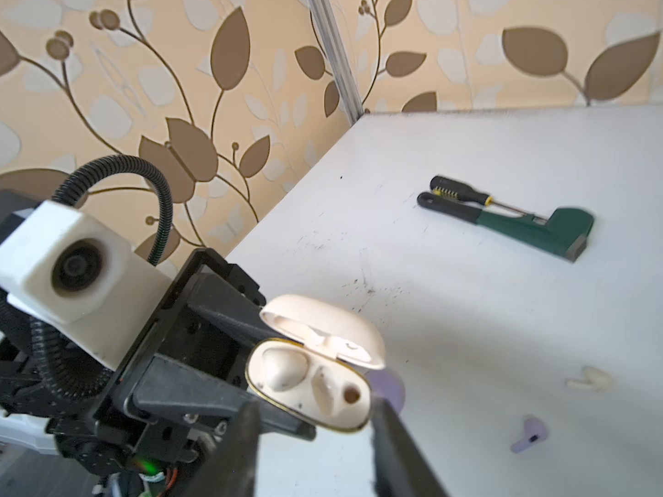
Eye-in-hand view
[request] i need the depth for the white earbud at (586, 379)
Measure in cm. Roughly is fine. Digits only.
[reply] 29
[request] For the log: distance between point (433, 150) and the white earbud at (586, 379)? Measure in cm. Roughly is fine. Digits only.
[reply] 43
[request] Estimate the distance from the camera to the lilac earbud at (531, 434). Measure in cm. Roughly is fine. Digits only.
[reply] 28
